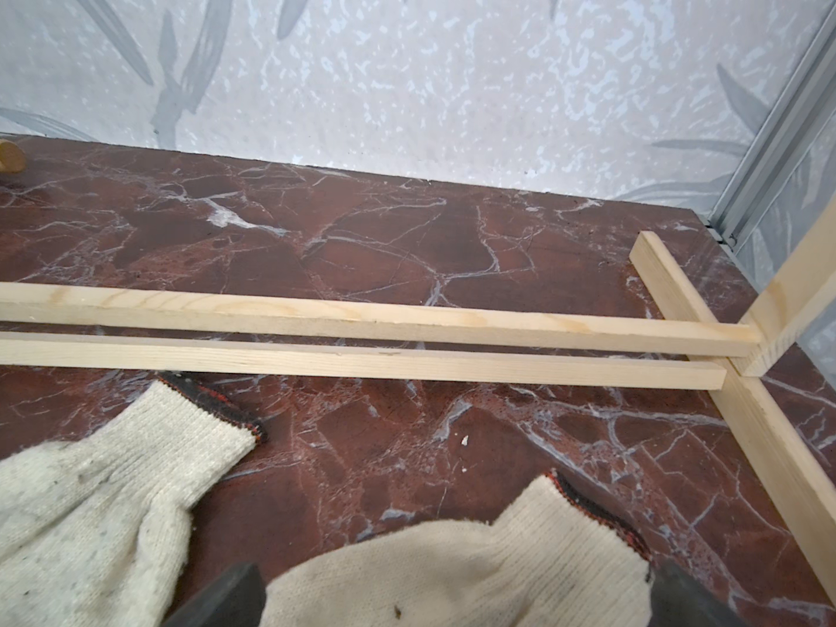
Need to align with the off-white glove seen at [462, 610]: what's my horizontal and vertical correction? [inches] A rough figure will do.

0 inches to the right, then 2 inches down.

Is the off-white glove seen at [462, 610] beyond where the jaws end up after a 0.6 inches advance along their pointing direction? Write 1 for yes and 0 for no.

1

